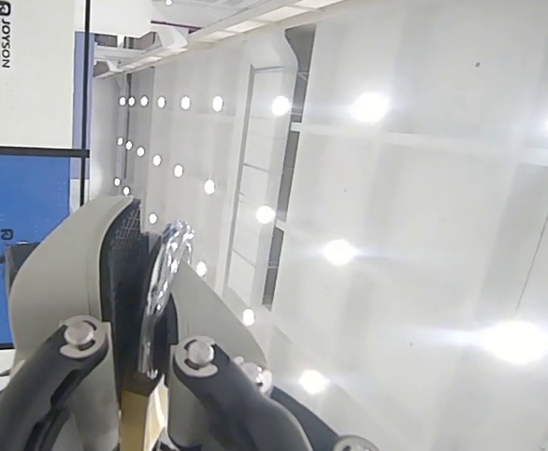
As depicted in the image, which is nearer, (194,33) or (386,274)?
(386,274)

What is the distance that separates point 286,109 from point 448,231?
239.2 cm

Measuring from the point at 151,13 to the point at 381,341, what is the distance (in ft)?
16.21

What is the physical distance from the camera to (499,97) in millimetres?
4130

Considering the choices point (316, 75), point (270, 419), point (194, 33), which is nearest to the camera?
point (270, 419)

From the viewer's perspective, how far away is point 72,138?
274.1 cm

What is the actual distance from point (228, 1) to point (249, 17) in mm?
913

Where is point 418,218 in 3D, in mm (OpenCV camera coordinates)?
(1284, -62, 4539)

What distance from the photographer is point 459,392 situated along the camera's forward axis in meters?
4.37

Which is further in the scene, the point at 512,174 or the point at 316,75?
the point at 316,75

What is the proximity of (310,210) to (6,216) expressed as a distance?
3471 millimetres

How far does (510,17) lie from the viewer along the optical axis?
406.8 cm

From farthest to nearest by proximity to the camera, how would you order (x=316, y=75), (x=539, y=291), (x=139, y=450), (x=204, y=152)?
(x=204, y=152), (x=316, y=75), (x=539, y=291), (x=139, y=450)

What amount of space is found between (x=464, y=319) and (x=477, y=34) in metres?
2.41

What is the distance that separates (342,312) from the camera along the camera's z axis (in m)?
5.07

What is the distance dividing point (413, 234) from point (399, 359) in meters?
1.20

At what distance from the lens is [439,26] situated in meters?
4.43

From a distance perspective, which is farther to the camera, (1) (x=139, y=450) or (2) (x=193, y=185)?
(2) (x=193, y=185)

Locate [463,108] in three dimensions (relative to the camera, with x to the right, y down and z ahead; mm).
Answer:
(1572, -989, 4312)

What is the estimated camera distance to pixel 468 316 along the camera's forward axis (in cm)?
426.0

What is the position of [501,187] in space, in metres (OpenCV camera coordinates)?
(1.785, -0.301, 4.110)

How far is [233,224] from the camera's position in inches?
252.58

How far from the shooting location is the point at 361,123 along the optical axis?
16.216 ft
